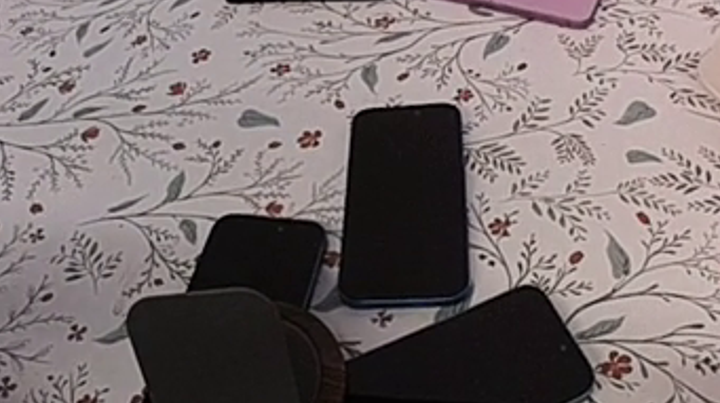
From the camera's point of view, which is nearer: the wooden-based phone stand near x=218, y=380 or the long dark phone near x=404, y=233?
the wooden-based phone stand
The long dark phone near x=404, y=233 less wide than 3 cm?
nope
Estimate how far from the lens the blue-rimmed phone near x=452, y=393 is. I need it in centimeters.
around 32.6 cm
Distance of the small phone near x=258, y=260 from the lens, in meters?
around 0.402 m
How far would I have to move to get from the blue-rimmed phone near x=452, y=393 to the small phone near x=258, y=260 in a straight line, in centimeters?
around 13.4 cm
